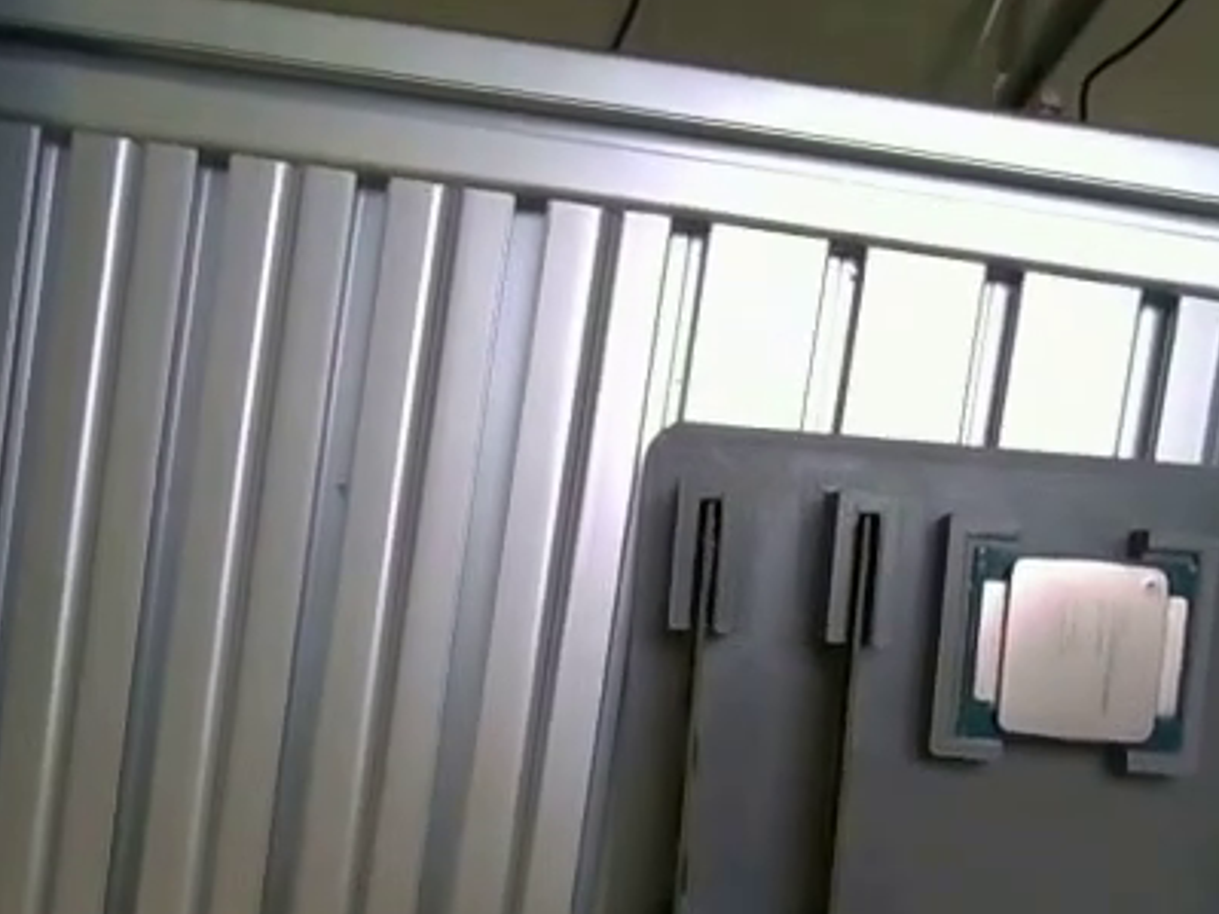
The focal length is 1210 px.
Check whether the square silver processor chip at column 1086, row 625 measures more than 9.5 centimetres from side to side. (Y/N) N.
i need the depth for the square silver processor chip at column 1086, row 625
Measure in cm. About 28.2 centimetres.
